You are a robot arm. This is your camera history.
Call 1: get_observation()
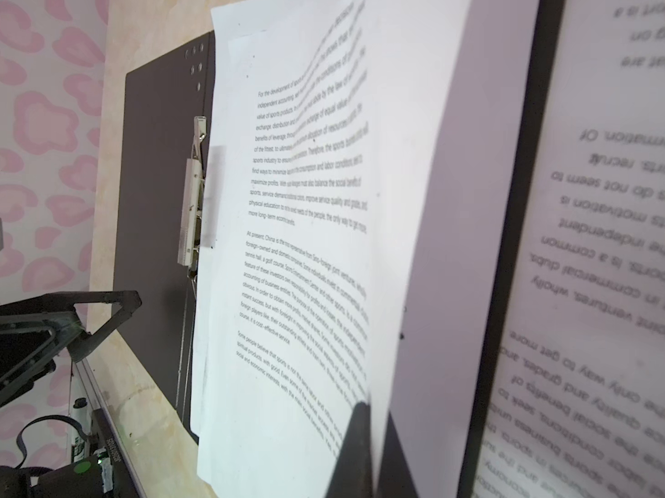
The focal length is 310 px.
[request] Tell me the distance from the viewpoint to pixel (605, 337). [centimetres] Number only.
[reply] 8.0
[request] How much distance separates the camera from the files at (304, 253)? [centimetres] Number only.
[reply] 16.8
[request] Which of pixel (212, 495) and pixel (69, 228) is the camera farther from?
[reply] pixel (69, 228)
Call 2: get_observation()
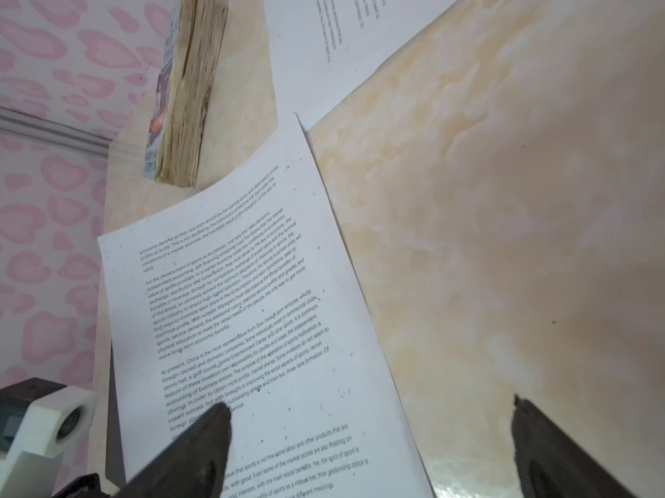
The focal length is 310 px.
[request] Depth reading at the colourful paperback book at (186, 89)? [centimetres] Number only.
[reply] 34.7
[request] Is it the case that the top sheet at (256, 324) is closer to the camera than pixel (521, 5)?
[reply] Nope.
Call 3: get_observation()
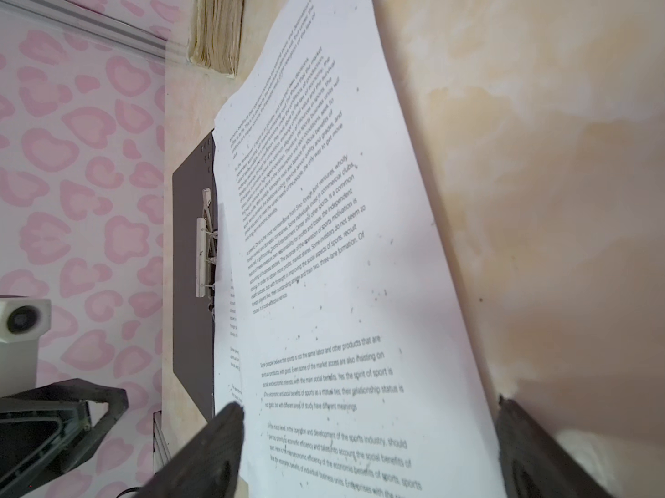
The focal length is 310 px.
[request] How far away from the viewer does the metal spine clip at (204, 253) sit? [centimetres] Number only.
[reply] 30.1
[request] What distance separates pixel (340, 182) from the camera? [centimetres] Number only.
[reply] 15.7
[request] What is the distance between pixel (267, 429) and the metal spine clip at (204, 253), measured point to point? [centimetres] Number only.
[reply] 15.5
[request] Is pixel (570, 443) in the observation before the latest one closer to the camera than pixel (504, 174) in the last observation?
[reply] Yep.
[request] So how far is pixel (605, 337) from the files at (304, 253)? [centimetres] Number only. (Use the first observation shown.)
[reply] 13.0
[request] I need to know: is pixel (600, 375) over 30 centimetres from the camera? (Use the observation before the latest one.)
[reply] Nope.
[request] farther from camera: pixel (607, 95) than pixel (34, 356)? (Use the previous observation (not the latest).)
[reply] Nope.
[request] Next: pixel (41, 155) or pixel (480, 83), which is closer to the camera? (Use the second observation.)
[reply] pixel (480, 83)
